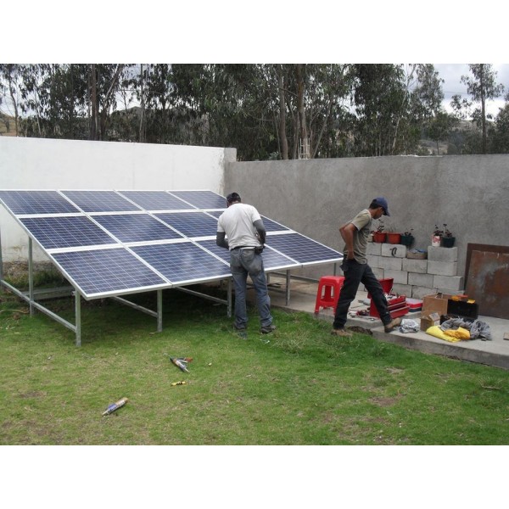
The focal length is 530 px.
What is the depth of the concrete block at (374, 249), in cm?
974.2
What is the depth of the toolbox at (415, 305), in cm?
833.6
